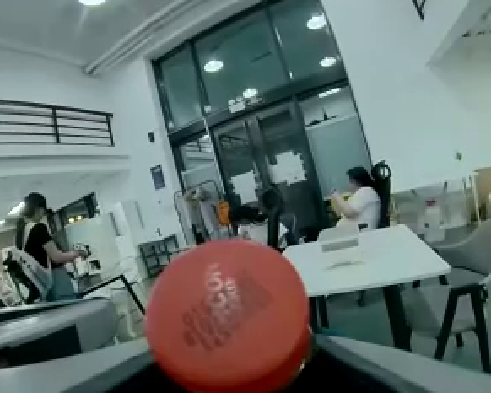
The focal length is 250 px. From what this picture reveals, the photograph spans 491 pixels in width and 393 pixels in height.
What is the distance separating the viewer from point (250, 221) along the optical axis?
2360 millimetres

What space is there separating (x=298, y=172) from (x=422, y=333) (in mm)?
3383

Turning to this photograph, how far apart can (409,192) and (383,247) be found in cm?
248.2

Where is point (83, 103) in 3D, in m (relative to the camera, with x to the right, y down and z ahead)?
(-3.239, -1.887, 4.542)

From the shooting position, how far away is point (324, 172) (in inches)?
155.60

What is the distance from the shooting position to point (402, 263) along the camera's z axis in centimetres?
78.1

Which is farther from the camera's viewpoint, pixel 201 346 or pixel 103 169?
pixel 103 169

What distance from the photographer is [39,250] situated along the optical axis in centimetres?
150.7

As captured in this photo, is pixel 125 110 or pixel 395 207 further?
pixel 125 110

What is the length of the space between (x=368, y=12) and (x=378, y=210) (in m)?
3.209

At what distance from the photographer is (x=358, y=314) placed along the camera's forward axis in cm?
175.3

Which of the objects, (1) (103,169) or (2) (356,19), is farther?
(1) (103,169)

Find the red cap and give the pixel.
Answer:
(227, 321)

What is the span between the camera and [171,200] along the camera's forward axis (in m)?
4.761

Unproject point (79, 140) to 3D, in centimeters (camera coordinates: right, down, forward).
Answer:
(-313.3, -108.5, 436.9)

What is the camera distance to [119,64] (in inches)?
192.73

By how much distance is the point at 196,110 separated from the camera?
4.761m

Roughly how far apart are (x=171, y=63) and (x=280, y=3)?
2.430 metres
